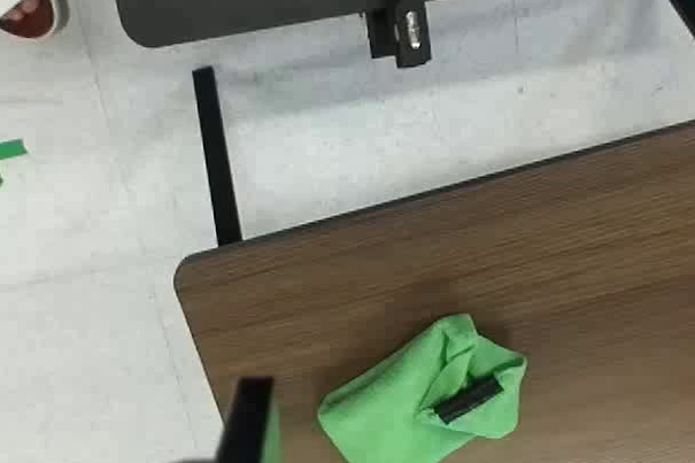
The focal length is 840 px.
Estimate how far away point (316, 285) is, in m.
0.612
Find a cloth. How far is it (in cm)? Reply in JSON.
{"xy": [399, 418], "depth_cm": 64.4}
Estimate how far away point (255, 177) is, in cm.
132.0
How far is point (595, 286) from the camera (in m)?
0.629
